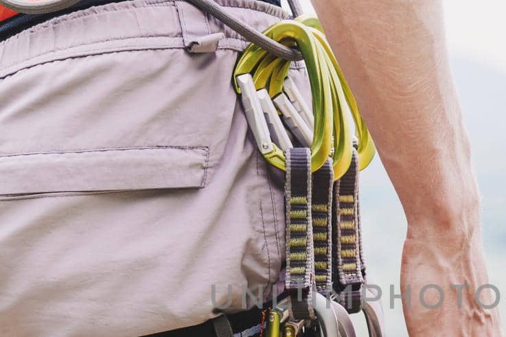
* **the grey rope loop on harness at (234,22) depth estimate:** 99.2cm
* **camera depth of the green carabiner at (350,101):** 107.6cm
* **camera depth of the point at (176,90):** 97.9cm
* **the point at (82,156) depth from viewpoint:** 95.0cm
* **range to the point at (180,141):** 97.3cm
